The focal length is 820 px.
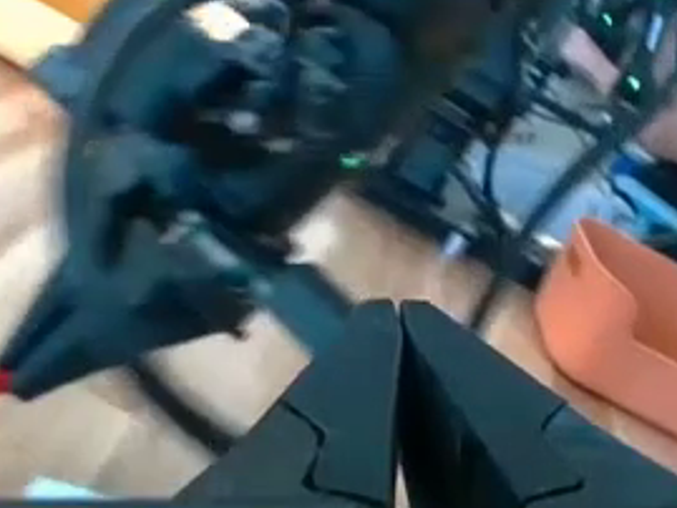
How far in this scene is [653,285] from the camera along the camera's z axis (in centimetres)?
65.1

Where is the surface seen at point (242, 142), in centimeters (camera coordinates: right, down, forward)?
(-2.7, -3.2, 22.7)

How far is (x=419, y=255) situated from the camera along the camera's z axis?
24.47 inches

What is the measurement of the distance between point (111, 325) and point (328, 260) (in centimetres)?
30.2

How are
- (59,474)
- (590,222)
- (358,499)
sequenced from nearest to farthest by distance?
(358,499)
(59,474)
(590,222)

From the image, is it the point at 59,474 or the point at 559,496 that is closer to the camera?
the point at 559,496

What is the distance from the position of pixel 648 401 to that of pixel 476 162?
23.2 centimetres

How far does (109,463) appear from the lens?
0.970 ft

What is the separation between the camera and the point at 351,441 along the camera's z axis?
6.8cm

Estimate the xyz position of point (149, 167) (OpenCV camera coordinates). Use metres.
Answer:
(-0.052, -0.024, 0.225)

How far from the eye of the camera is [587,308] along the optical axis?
1.802ft

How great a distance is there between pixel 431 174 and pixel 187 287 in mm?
451

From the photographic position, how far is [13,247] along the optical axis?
14.71 inches

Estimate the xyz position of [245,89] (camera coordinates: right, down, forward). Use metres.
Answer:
(-0.026, -0.046, 0.223)

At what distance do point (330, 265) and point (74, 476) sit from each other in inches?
10.53

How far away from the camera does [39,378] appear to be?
246mm

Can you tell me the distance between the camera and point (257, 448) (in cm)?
6.7

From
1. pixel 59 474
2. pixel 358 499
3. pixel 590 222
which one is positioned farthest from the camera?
pixel 590 222

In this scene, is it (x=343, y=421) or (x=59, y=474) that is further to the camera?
(x=59, y=474)

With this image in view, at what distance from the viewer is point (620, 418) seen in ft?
1.812

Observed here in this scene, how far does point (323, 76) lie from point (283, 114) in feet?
0.052

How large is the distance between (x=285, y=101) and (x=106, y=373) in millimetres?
165
